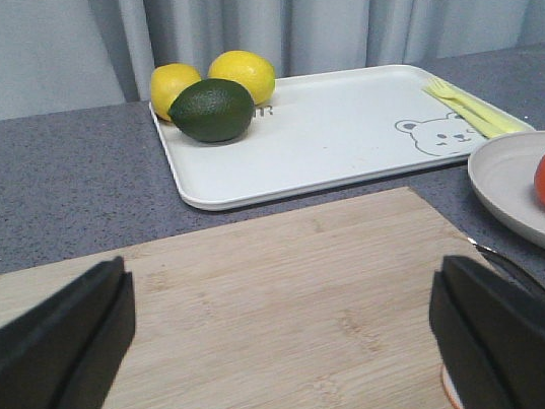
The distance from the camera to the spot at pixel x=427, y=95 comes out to 63.1cm.
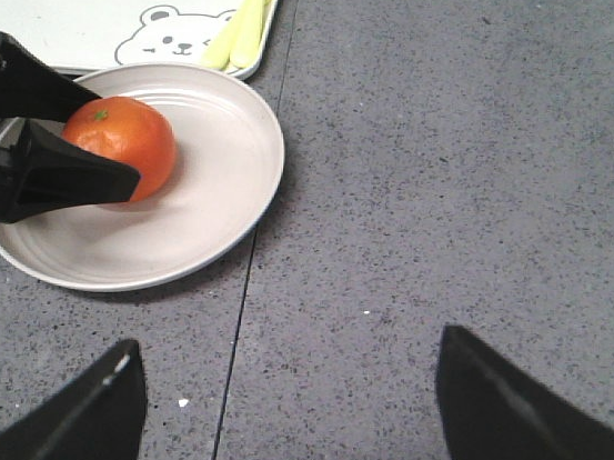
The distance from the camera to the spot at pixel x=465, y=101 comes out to 42.4cm.
